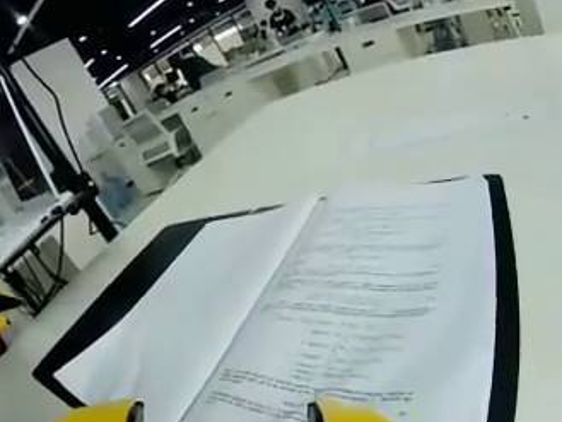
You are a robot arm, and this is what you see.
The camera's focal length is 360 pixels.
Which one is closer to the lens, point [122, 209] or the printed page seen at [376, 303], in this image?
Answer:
The printed page seen at [376, 303]
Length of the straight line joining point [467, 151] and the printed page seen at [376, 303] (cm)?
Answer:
24 cm
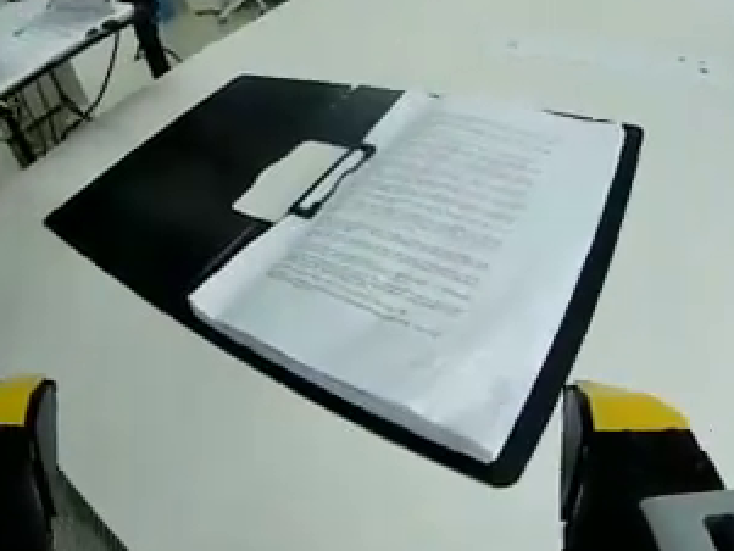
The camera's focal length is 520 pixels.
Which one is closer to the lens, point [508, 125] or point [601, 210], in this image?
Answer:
Point [601, 210]
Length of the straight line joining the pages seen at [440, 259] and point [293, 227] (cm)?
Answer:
11 cm
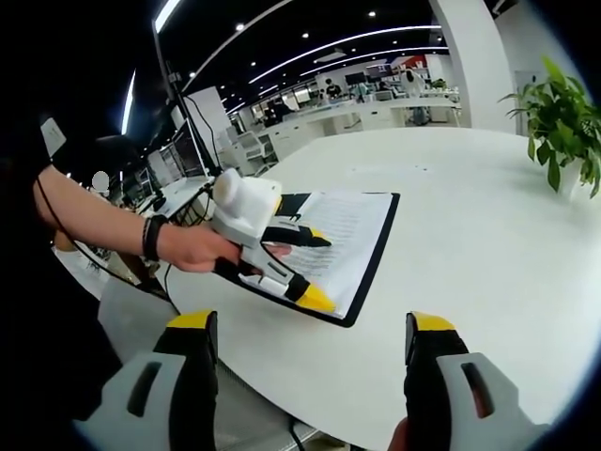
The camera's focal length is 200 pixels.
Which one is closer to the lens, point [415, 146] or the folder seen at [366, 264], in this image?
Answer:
The folder seen at [366, 264]
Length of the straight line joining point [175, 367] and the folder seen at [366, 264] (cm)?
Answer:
27 cm
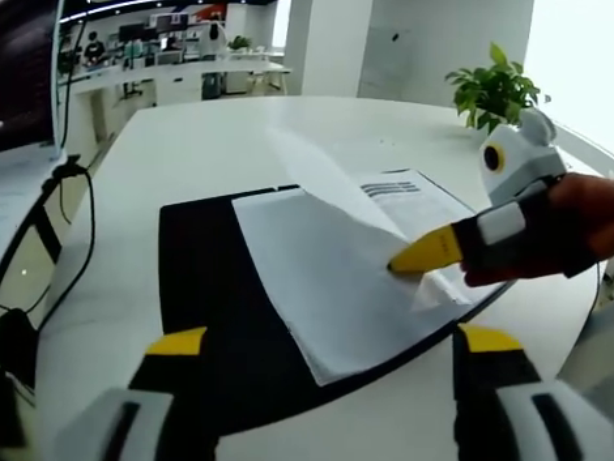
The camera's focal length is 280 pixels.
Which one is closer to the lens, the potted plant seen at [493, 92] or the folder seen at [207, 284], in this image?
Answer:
The folder
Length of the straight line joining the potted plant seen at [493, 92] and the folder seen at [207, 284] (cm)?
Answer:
100 cm
